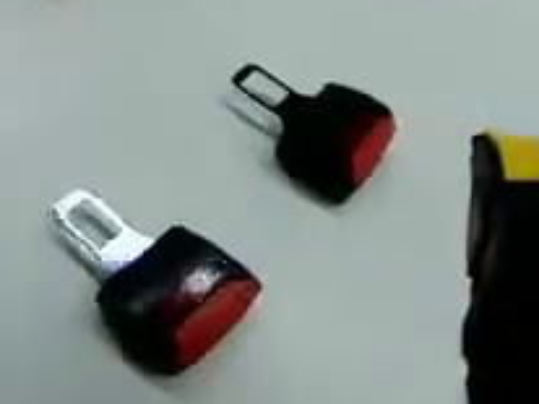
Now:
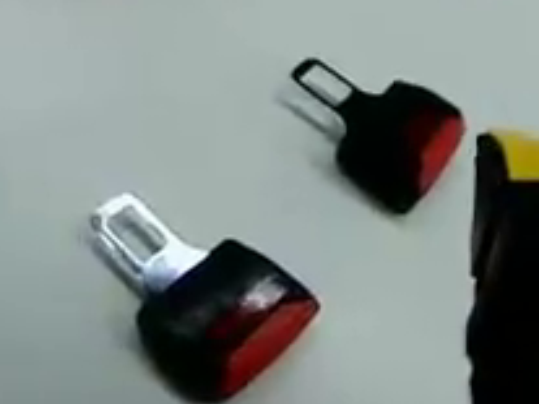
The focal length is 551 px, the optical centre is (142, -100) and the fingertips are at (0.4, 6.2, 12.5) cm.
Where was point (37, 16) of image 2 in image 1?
out of view
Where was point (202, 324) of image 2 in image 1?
[154, 302]
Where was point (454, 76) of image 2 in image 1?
[396, 82]
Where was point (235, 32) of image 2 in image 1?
[179, 43]
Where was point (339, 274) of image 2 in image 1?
[279, 258]
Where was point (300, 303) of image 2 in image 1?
[242, 282]
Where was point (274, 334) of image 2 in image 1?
[220, 311]
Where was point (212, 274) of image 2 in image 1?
[162, 258]
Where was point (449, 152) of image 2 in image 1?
[380, 149]
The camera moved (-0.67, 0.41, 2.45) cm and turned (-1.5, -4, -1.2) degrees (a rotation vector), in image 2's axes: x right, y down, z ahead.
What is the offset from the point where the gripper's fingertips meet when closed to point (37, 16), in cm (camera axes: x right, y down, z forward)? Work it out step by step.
Match in image 1: out of view, so can't triangulate
Depth by eye ~ 28.7 cm
Right of the camera ~ -5.6 cm
Down from the camera ~ 6.2 cm
Offset = (right, down, depth) - fingertips = (-5.6, 6.2, 28.7) - (0.4, 6.2, 12.5) = (-6.0, 0.0, 16.2) cm
Between the fingers? no
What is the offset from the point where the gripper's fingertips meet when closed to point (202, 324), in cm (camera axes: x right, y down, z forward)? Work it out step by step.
Match in image 1: (154, 302)
Lens distortion: too large to triangulate
Depth by eye ~ 13.2 cm
Right of the camera ~ 1.8 cm
Down from the camera ~ 13.0 cm
Offset = (right, down, depth) - fingertips = (1.8, 13.0, 13.2) - (0.4, 6.2, 12.5) = (1.4, 6.8, 0.7) cm
Between the fingers? no
